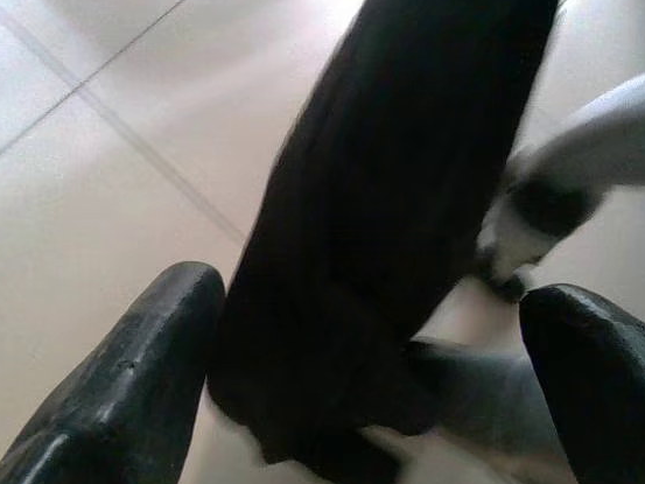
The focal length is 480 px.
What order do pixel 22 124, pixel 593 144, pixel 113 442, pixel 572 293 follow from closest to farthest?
pixel 113 442
pixel 572 293
pixel 593 144
pixel 22 124

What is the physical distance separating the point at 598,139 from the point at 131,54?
2.656 feet

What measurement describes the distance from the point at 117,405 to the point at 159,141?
0.85 meters

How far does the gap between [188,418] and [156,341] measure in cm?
2.2

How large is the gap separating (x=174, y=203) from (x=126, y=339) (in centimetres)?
78.4

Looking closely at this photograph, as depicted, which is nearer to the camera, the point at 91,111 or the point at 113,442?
the point at 113,442

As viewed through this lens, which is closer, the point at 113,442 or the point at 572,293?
the point at 113,442

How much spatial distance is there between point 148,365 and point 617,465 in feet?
0.23

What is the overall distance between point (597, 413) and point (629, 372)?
1.0 cm

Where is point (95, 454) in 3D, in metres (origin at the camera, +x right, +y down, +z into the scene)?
(-0.028, 0.026, 0.056)

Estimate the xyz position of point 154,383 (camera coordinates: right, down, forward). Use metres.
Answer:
(-0.023, 0.019, 0.064)

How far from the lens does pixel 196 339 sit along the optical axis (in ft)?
0.27

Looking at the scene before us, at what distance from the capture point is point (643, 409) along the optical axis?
6.4 centimetres

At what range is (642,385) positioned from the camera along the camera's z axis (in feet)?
0.21

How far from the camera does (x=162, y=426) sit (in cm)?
6.9

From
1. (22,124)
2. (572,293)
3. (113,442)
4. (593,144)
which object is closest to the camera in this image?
(113,442)

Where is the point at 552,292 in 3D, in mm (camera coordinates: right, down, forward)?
(46, 10, 94)

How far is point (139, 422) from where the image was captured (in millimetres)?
62

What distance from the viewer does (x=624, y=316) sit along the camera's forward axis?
0.265 ft

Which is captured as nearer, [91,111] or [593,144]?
[593,144]

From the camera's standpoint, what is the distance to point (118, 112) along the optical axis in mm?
856

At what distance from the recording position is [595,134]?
1.334 feet

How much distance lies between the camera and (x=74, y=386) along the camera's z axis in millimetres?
62
